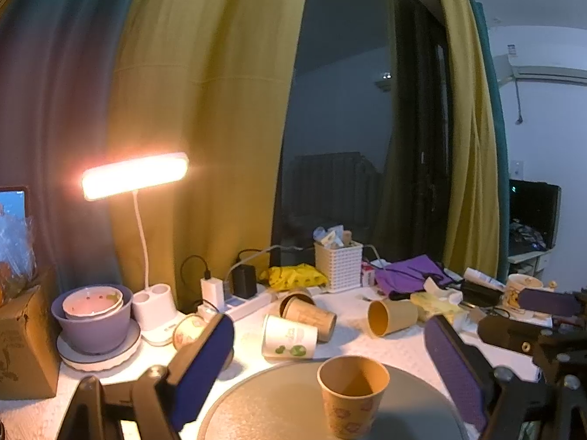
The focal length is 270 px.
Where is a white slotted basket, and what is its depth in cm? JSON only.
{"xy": [340, 264], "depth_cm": 65.2}
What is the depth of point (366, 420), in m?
0.233
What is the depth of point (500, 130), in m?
1.135
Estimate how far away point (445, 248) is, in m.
1.194
